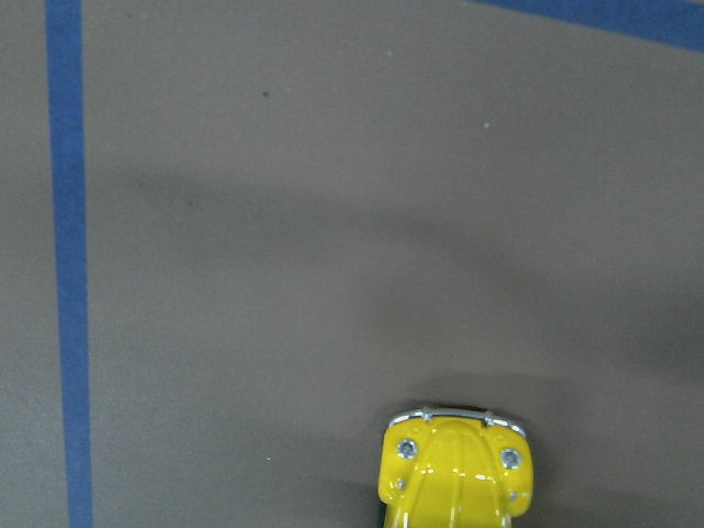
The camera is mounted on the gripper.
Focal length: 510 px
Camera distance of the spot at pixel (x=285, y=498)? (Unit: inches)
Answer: About 7.7 in from the camera.
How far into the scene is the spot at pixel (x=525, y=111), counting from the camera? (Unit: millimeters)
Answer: The depth is 136 mm.
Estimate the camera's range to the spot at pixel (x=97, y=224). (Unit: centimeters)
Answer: About 16.0 cm.
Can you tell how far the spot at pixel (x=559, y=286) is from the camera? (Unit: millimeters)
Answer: Estimated at 154 mm.
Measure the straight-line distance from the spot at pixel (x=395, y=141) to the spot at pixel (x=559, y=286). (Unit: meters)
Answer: My estimate is 0.066 m.
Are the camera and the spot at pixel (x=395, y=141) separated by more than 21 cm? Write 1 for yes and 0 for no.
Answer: 0
